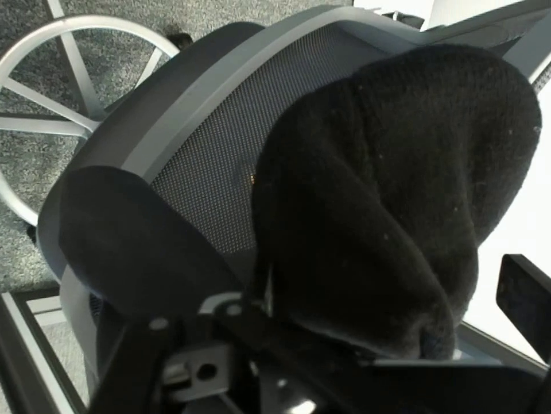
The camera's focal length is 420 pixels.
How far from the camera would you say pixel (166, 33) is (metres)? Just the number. 1.264
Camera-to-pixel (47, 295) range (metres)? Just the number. 1.315
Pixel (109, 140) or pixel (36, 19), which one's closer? pixel (109, 140)
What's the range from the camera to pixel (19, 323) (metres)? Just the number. 1.159
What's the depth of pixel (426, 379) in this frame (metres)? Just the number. 0.088
